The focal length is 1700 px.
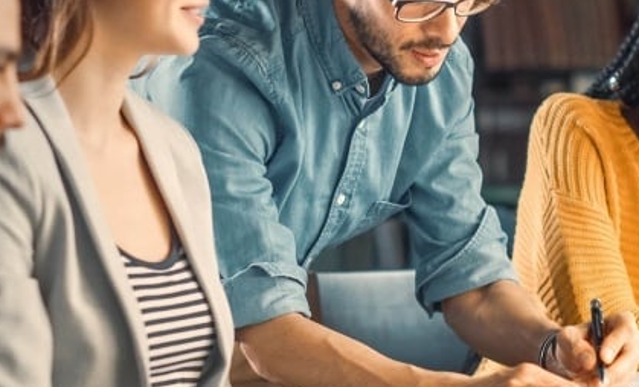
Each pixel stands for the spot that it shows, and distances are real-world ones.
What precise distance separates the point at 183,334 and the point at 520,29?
300cm

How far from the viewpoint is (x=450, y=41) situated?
2.15 metres

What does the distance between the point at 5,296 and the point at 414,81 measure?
79 centimetres

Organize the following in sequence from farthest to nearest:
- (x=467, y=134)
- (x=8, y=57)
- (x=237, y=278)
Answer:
1. (x=467, y=134)
2. (x=237, y=278)
3. (x=8, y=57)

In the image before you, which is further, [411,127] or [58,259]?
[411,127]

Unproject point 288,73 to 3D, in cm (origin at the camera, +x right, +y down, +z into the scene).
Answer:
(-4, -15, 217)

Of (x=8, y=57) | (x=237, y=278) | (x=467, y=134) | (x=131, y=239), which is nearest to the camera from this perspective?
(x=8, y=57)

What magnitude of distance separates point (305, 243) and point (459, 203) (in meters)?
0.24

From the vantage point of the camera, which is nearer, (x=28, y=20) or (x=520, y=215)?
(x=28, y=20)

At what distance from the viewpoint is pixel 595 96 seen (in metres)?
2.73

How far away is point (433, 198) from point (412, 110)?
139 millimetres

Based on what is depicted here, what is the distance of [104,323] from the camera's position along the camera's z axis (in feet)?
5.28

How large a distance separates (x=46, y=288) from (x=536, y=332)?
2.71 ft

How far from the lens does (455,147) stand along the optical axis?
94.7 inches

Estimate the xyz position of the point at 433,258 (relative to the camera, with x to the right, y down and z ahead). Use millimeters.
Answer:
(162, 92, 2408)

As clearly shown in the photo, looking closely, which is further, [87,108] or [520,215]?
[520,215]

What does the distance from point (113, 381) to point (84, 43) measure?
347mm

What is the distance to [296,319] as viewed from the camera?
6.61 ft

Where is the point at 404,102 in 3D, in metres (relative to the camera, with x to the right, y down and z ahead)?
(0.12, -0.12, 2.31)

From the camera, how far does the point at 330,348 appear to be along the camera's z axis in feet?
6.47

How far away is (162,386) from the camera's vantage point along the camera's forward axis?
1.69 meters

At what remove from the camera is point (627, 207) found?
8.45 feet

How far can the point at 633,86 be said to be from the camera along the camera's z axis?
2.70 metres
